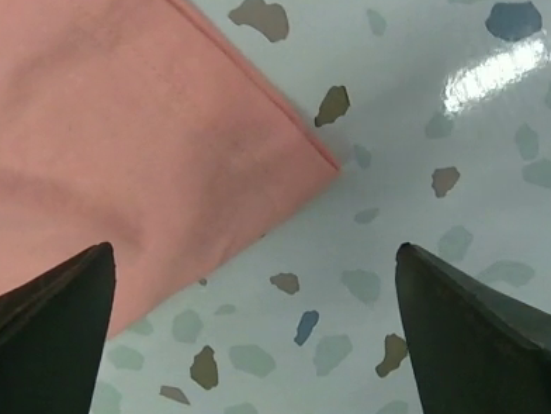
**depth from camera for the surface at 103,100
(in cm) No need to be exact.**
19 centimeters.

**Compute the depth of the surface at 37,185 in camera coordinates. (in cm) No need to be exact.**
20 centimeters.

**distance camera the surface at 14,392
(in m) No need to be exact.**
0.09 meters.

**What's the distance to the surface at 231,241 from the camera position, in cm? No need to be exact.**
20 centimeters.

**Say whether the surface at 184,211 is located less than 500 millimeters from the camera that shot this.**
Yes.

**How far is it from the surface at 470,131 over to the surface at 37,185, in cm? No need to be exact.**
15 centimeters.

